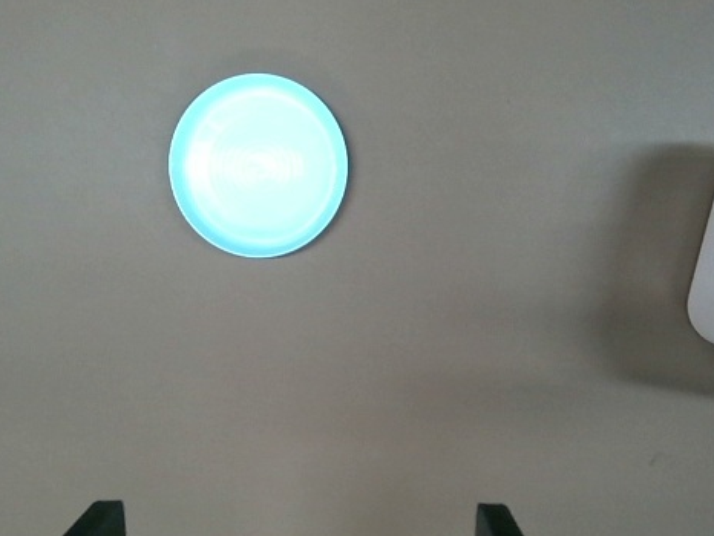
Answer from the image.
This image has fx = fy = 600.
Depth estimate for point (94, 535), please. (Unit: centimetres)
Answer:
13 cm from the camera.
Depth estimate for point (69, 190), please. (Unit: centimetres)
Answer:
63 cm from the camera.
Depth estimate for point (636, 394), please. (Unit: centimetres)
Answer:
65 cm from the camera.
